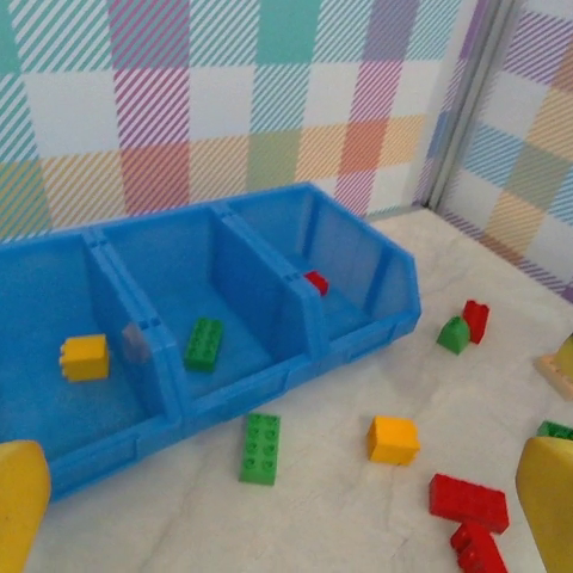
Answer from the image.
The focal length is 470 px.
(1) If the yellow lego at (x=392, y=438) were slid sideways to the farther side edge of the photo, which edge would it reach, left or right?
Solution: left
(2) Working leftmost-first in the camera view, which should be grasped before the other, the yellow lego at (x=392, y=438) or the green lego at (x=262, y=441)?
Solution: the green lego
